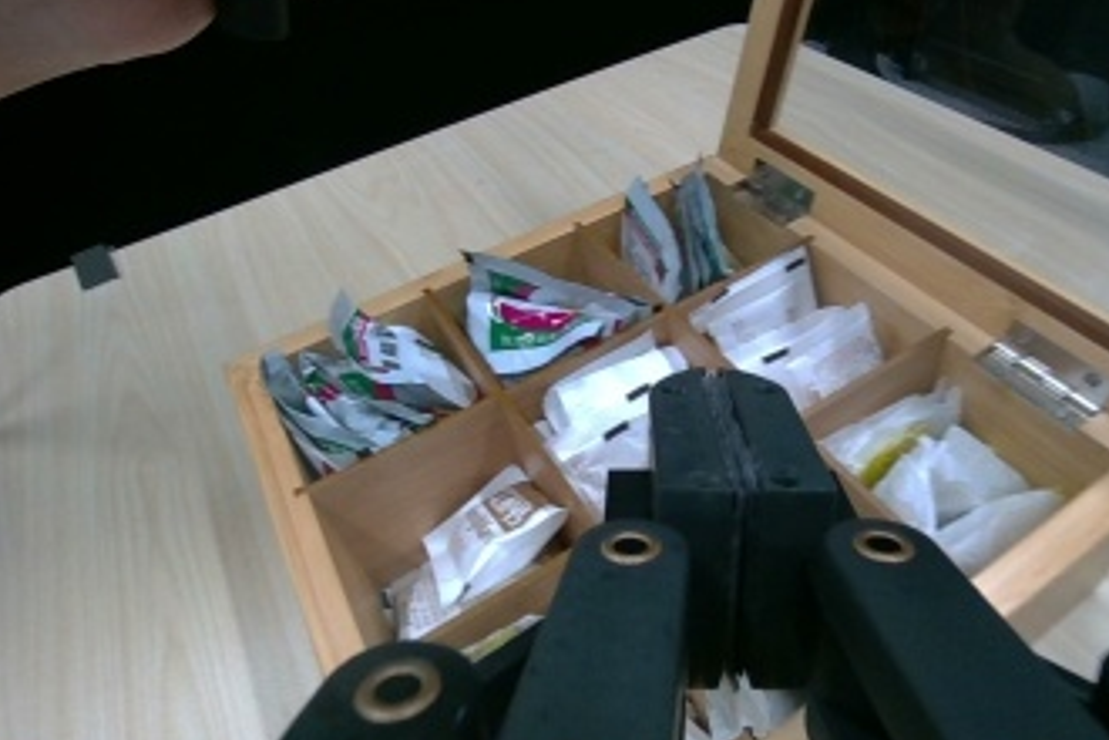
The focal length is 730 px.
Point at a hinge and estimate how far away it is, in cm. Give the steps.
Location: (1056, 381)
Edge pixels: (997, 343), (1101, 411)
Apparent size = sqrt((1101 - 997)**2 + (411 - 343)**2) = 124 px
Real size ~ 3.8 cm
Depth = focal length * real size / apparent size = 730 * 3.8 / 124 = 22.4 cm
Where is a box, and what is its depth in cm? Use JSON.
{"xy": [1107, 395], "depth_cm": 22.3}
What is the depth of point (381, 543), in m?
0.258
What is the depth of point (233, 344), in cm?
39.6
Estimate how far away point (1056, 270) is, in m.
0.239
